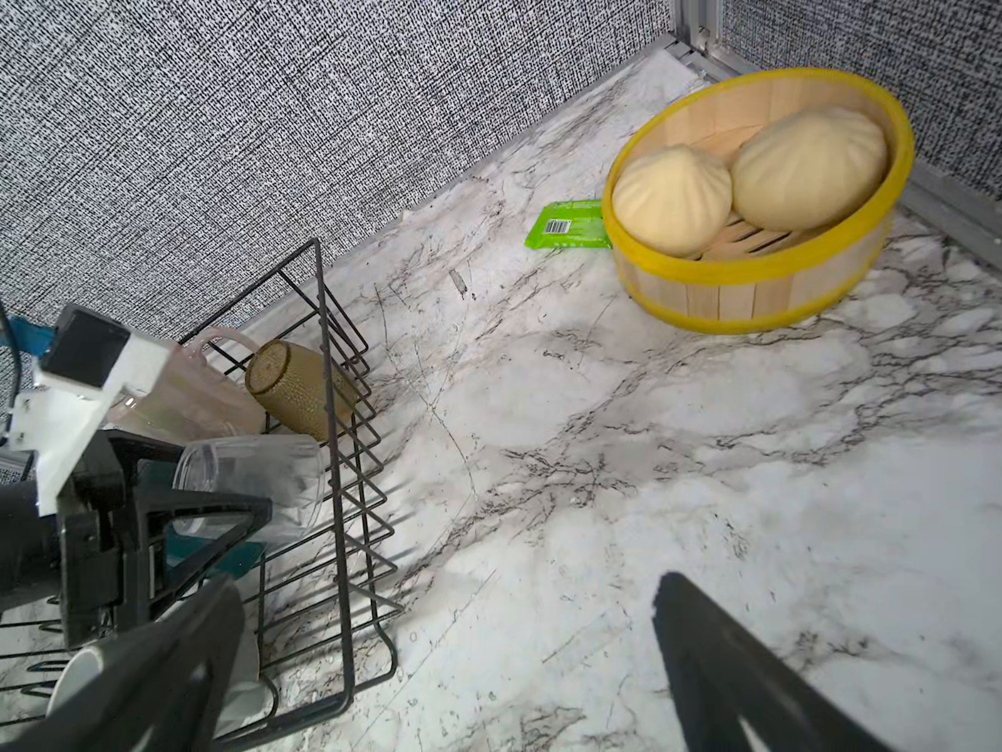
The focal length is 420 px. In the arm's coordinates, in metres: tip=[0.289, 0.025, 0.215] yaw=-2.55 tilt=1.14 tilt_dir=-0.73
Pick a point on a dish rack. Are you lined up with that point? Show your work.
Dish rack: pixel (322, 615)
Going straight down, the gripper lands at: (618, 653)
Gap right in the picture ~ -0.227 m
Gap up in the picture ~ 0.028 m
Picture right, in the arm's axes = (cos(yaw), sin(yaw)) = (cos(-2.55), sin(-2.55)) = (-0.830, -0.558)
Picture up, in the arm's axes = (-sin(yaw), cos(yaw)) = (0.558, -0.830)
Move = gap right * picture right + gap up * picture up = -0.227 * (-0.830, -0.558) + 0.028 * (0.558, -0.830) = (0.204, 0.103) m
Target = tip + move = (0.289, 0.025) + (0.204, 0.103) = (0.493, 0.128) m
Distance to move = sqrt(0.204**2 + 0.103**2) = 0.229 m
Lined up (within 0.02 m)? 0.229 >= 0.02, so no
